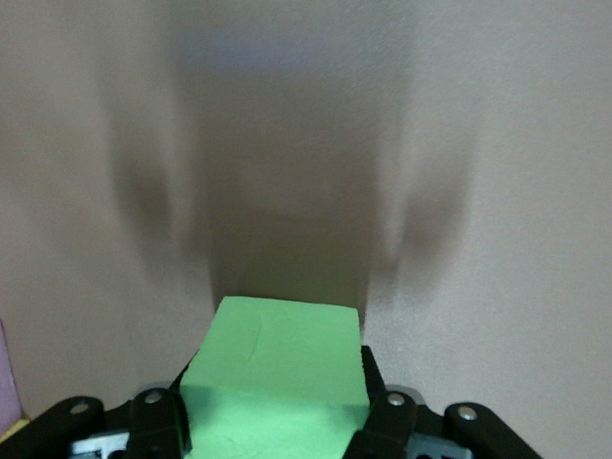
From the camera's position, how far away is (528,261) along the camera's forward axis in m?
0.151

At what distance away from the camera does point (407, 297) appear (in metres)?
0.163

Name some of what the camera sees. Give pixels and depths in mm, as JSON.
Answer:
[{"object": "green block", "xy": [275, 380], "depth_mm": 118}]

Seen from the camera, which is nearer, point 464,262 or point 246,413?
point 246,413

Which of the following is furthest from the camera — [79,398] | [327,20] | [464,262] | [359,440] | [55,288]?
[55,288]

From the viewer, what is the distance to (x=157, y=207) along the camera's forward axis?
16.4 centimetres

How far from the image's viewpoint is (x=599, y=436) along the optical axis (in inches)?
6.76

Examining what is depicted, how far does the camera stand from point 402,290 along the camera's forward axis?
0.162m

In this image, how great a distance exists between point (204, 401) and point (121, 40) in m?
0.134

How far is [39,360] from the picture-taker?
0.200 metres

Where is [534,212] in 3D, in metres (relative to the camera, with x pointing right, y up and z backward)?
(0.089, 0.007, -0.145)

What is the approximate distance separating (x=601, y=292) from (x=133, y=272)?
0.203 meters

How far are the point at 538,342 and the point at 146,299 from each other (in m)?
0.178

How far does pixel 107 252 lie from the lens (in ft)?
0.572

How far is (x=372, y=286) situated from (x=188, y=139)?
0.322 feet

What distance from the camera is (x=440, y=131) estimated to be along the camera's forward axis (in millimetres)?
141

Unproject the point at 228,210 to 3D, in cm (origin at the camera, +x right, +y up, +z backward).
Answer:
(-3.3, 0.8, -16.1)

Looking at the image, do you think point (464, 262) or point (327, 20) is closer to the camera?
point (327, 20)
